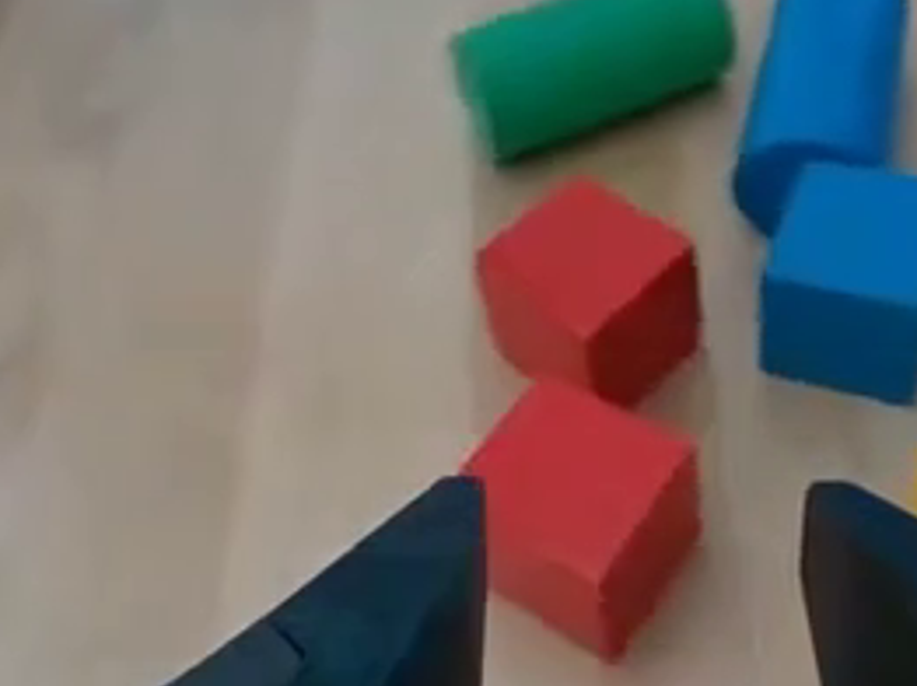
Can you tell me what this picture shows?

A dark gripper is reaching over a pale tabletop scattered with colourful blocks, including red cubes, a green cylinder and blue pieces.

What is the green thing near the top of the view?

It is a green cylinder-shaped block lying on its side.

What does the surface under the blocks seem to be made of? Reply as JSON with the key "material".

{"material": "wood"}

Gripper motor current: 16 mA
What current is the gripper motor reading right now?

The gripper motor current reads 16 mA.

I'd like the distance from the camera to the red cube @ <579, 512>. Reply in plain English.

Seen from the camera, the red cube @ <579, 512> lies at a depth of 17.5 cm.

